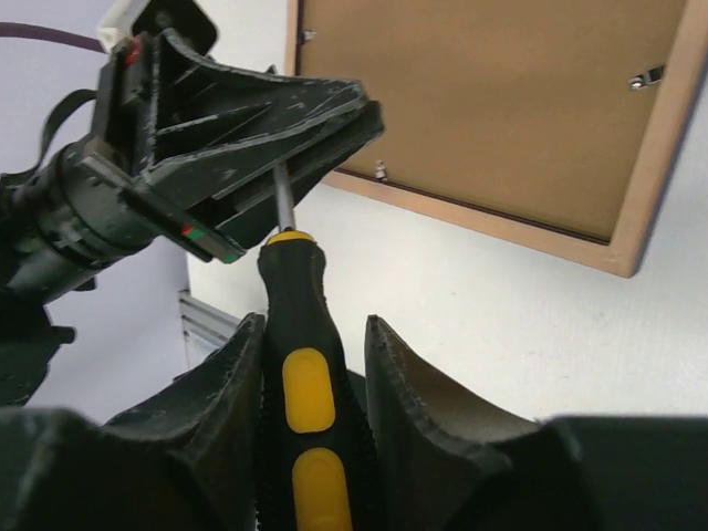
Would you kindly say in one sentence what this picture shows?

A black robot gripper holds a black-and-yellow screwdriver by its metal shaft above a white surface, next to a wood-framed brown panel.

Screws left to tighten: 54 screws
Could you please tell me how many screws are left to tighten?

54 screws

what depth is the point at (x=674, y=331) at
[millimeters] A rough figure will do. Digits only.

287

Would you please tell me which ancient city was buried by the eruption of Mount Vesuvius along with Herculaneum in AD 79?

Pompeii was buried along with Herculaneum in AD 79.

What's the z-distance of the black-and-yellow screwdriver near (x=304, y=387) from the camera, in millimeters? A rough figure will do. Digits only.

107

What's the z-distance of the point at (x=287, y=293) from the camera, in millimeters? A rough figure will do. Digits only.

124

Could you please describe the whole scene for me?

A worn black robot gripper reaches in from the left and holds the metal shaft of a black-and-yellow screwdriver, while the dark fingers of another gripper are at the bottom, on either side of its handle. Below them is a white surface with a brown panel in a light wooden frame, fitted with small metal clips. A pale lilac area fills the left side of the view.

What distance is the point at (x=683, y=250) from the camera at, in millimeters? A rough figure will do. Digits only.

276

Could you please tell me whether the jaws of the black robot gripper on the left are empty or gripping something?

Gripping something

